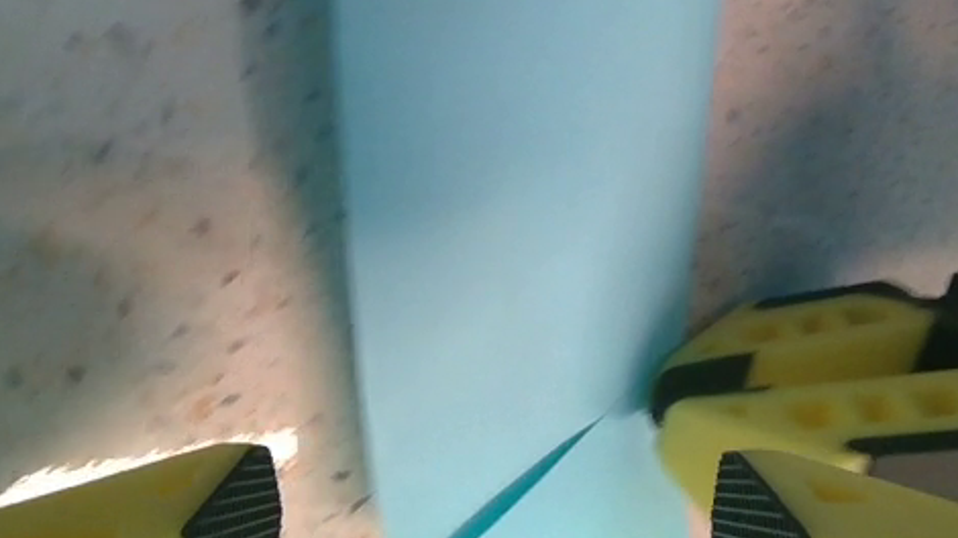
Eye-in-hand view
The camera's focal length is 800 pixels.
Question: which way in the cam pic up or down so the jaws face the paper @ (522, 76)
Use a full sentence.
Answer: Judging by the wrist camera, the tool tip reaches alignment with the paper by moving up.

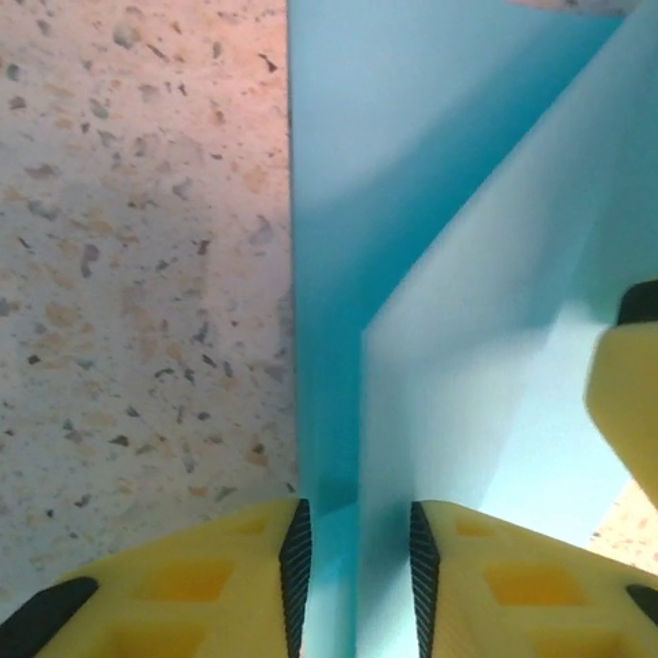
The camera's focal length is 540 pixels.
Question: which way in the cam pic up or down so the jaws face the blue paper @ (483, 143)
Use a full sentence.
Answer: Judging by the wrist camera, the tool tip reaches alignment with the blue paper by moving up.

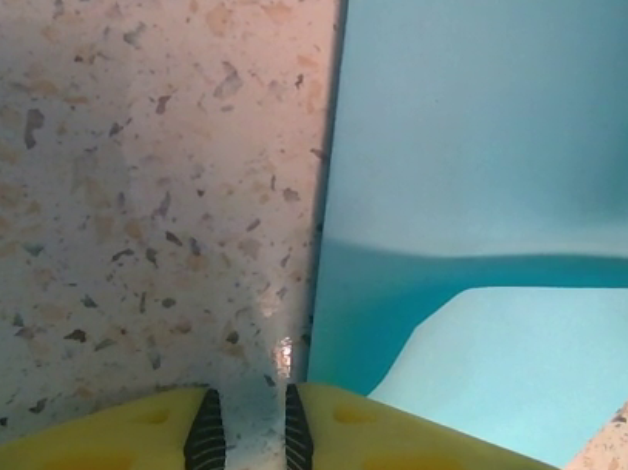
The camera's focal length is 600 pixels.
Question: which way in the cam pic up or down so the jaws face the blue paper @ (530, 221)
Use a full sentence.
Answer: Judging by the wrist camera, the tool tip reaches alignment with the blue paper by moving up.

